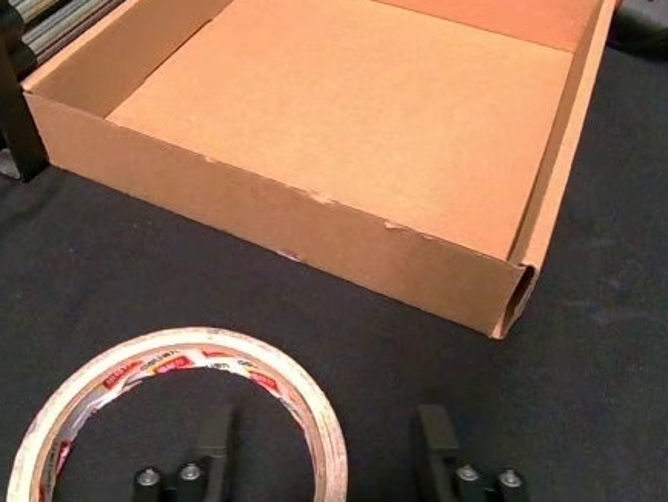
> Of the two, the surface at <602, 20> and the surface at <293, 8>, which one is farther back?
the surface at <293, 8>
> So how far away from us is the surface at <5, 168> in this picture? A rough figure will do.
24 cm
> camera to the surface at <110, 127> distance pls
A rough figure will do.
21 cm
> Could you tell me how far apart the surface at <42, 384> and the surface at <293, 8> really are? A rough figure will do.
25 cm
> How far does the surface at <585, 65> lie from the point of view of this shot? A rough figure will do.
25 cm
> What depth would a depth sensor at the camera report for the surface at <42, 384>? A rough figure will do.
19 cm
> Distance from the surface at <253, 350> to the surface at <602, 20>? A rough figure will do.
21 cm
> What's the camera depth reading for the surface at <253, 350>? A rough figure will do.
19 cm
